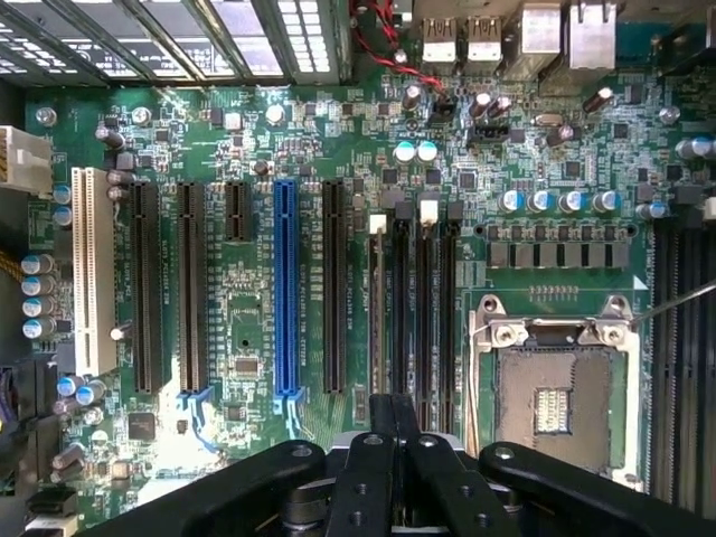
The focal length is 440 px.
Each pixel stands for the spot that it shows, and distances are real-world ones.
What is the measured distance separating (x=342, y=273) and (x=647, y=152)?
0.142 meters

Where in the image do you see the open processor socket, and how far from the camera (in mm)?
(554, 392), 191 mm

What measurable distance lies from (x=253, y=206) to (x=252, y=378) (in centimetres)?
7.6

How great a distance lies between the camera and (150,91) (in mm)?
190

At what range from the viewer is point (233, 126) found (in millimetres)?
190

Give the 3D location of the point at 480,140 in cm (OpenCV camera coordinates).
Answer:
(5.2, -5.6, 18.4)

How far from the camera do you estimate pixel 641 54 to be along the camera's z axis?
0.600 ft

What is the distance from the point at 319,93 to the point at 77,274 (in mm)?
126

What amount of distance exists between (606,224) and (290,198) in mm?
137

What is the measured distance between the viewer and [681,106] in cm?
18.9

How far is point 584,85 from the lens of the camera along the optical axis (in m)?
0.177

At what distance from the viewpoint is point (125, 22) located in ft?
0.467

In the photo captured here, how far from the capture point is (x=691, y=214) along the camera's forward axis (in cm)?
17.7

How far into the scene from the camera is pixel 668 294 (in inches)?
7.47

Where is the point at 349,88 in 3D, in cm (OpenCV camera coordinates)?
(-0.3, -8.0, 18.9)
